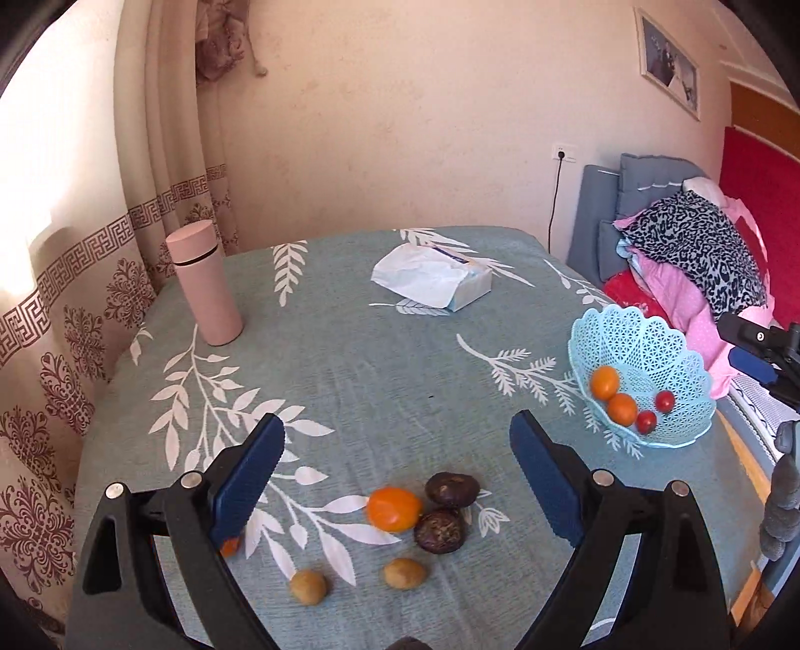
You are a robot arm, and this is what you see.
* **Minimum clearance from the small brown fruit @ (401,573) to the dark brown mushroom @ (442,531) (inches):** 0.6
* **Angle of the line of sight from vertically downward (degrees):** 51
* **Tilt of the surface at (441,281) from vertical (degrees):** 53
